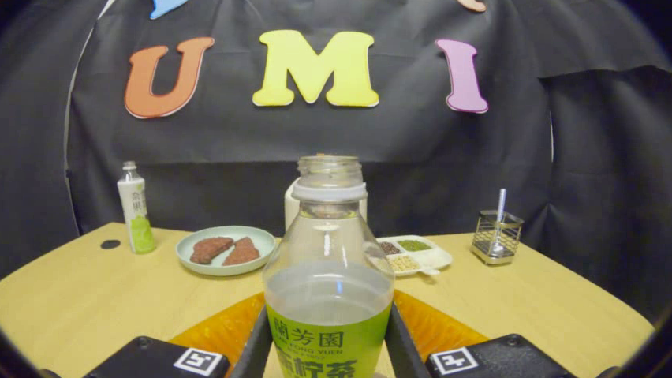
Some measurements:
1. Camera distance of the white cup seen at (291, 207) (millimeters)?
357 mm
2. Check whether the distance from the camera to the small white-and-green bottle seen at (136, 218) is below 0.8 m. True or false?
true
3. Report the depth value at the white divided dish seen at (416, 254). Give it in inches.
19 in
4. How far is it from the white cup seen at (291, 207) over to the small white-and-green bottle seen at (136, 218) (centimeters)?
34 cm
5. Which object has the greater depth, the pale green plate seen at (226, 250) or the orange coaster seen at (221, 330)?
the pale green plate
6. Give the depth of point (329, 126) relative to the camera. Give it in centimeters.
65 cm
